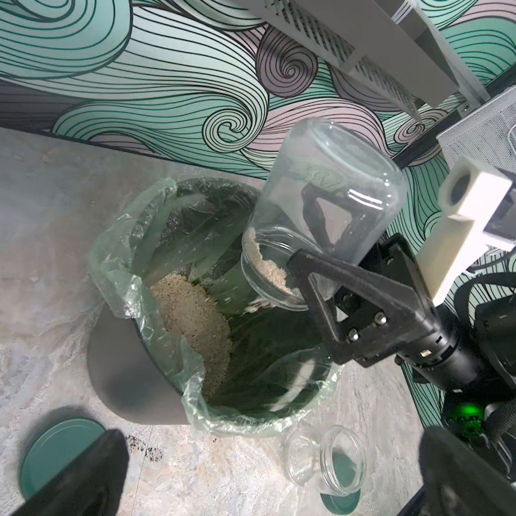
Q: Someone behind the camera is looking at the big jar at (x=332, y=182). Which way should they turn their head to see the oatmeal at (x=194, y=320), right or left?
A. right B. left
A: B
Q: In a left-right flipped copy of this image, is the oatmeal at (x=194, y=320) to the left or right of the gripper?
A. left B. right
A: B
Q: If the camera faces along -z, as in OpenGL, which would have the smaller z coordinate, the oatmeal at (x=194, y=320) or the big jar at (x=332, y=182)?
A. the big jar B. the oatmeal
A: B
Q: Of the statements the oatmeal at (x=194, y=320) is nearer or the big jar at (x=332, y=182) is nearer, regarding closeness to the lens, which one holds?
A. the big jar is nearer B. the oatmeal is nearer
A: A
